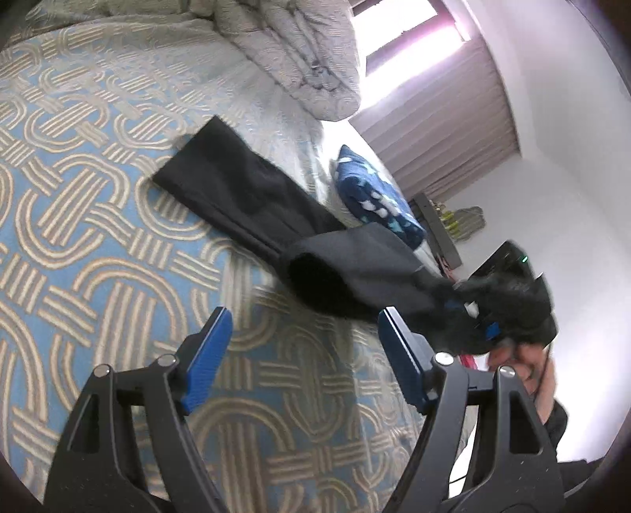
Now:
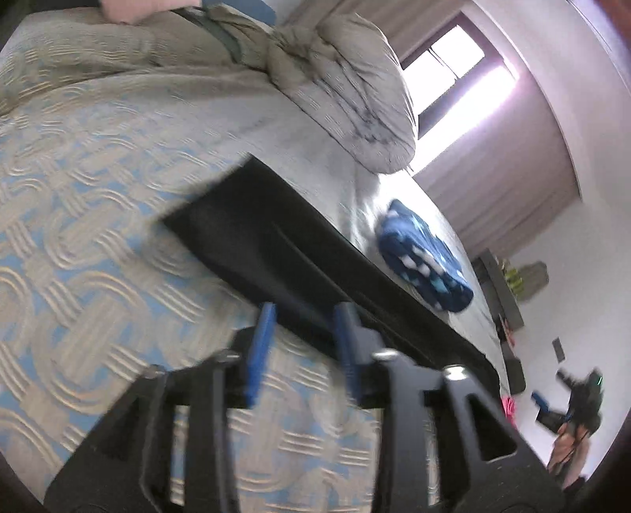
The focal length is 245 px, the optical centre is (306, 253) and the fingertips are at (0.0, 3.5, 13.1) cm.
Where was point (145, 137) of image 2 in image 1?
[110, 90]
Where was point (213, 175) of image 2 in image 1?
[186, 125]
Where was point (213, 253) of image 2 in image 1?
[213, 211]
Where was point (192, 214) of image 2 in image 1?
[177, 171]
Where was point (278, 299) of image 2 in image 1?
[282, 256]
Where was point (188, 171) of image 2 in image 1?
[161, 124]
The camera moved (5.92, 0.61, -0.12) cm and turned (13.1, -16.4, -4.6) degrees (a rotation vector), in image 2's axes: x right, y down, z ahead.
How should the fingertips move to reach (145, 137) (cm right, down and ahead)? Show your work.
In image 1: (110, 90)
Lens distortion: too large to triangulate
Depth by eye ≈ 21.0 cm
Right of the camera ≈ -18.3 cm
Down from the camera ≈ -13.2 cm
Offset = (right, down, depth) − fingertips = (-18.3, -13.2, 21.0) − (0.0, 3.5, 13.1) = (-18.3, -16.7, 7.9) cm
If I closed now, would that point be between the fingertips? no
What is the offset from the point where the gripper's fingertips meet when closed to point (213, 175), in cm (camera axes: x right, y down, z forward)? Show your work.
In image 1: (186, 125)
Lens distortion: too large to triangulate
Depth by eye ≈ 25.6 cm
Right of the camera ≈ -10.6 cm
Down from the camera ≈ -8.9 cm
Offset = (right, down, depth) − fingertips = (-10.6, -8.9, 25.6) − (0.0, 3.5, 13.1) = (-10.6, -12.4, 12.5) cm
If I closed now, would that point be between the fingertips? no
